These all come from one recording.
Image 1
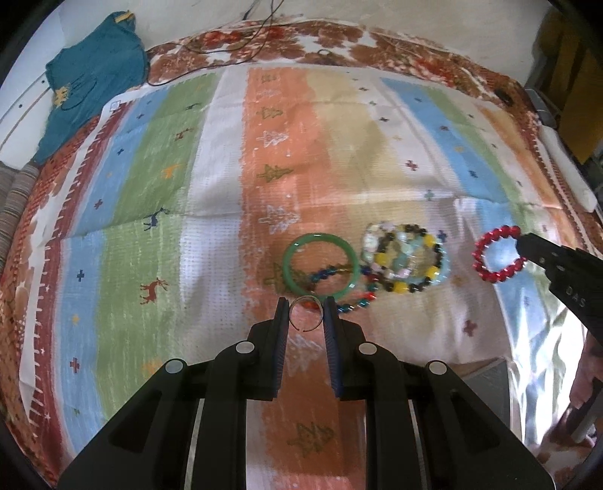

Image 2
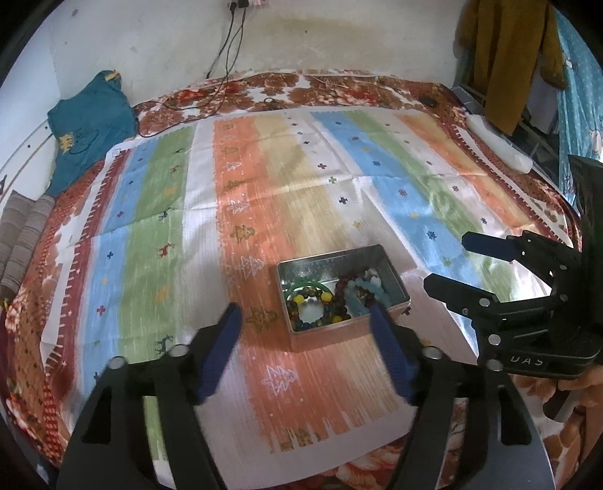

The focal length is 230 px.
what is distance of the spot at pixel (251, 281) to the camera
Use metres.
0.32
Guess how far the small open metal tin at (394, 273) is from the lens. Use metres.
0.27
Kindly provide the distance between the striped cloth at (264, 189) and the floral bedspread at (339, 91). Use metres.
0.67
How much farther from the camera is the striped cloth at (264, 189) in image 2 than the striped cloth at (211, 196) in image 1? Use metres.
0.19
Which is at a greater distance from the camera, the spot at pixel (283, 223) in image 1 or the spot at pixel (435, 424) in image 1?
spot at pixel (283, 223) in image 1
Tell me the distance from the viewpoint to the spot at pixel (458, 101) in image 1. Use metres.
0.45
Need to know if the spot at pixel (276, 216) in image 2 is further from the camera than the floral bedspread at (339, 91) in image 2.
No
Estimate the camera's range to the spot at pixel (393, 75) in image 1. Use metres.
0.46
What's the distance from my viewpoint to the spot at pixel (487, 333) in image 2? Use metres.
0.09
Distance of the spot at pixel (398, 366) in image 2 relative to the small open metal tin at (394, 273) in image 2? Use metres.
0.21
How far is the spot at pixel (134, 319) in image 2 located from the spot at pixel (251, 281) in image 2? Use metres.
0.19
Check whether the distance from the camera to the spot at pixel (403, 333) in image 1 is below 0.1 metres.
No
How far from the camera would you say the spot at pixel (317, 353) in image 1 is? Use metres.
0.19
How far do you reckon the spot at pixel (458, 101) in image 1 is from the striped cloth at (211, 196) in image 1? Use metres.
0.69
